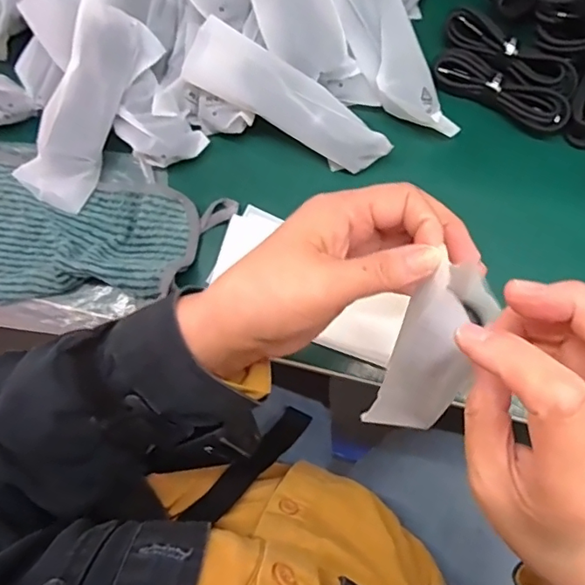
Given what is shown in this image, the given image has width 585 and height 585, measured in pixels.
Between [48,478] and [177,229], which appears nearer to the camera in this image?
[48,478]

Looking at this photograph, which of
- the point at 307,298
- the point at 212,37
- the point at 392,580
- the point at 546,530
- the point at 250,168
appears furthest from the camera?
the point at 250,168

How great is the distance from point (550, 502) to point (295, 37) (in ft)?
1.175

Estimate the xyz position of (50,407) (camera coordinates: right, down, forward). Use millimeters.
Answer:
(-119, 59, 287)

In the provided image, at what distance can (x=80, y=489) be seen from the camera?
30.0 centimetres

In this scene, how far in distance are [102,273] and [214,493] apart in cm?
17.3

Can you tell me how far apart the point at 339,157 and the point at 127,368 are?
0.750 feet

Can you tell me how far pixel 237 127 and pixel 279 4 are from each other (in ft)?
0.301

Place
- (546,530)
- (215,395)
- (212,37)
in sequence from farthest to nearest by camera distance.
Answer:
(212,37) → (215,395) → (546,530)

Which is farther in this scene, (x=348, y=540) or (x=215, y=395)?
(x=348, y=540)

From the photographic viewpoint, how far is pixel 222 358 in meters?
0.268

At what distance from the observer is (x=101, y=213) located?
44.1cm

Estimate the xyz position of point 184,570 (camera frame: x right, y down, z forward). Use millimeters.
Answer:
(-43, 117, 228)

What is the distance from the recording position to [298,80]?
39.5cm

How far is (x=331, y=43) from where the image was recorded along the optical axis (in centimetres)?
40.7

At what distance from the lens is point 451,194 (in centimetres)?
45.9

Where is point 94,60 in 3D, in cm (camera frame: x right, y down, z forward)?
(-13.4, -16.1, 40.4)

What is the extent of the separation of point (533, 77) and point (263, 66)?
0.703ft

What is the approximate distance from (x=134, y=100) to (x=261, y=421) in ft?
0.956

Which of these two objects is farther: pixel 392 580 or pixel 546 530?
pixel 392 580

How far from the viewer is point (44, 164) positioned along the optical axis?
43.8cm

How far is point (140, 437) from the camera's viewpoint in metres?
0.293

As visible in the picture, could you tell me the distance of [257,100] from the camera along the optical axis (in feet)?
1.342
